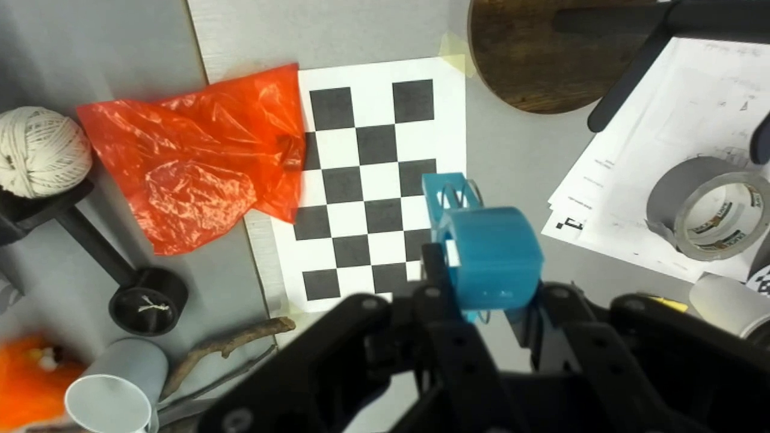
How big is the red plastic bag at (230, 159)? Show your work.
Real size ≈ 18.1 cm
Endpoints: (116, 182), (304, 145)
Size in pixels = √((304 − 116)² + (182 − 145)²) = 192 px
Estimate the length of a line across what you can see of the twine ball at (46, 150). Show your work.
Real size ≈ 7.6 cm
Endpoints: (46, 109), (46, 196)
Size in pixels = 196 − 109 = 87 px
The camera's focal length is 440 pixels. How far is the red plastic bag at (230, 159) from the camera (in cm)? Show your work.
Distance = focal length × real size / size in pixels = 440 × 18.1 / 192 = 41.5 cm
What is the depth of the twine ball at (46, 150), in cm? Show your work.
Distance = focal length × real size / size in pixels = 440 × 7.6 / 87 = 38.4 cm
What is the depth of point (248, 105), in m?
0.41
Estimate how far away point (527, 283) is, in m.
0.13
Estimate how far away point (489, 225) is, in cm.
14.2
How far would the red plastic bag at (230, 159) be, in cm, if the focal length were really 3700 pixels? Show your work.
Distance = focal length × real size / size in pixels = 3700 × 18.1 / 192 = 348.8 cm
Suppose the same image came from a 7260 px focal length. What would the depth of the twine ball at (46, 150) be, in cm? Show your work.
Distance = focal length × real size / size in pixels = 7260 × 7.6 / 87 = 634.2 cm
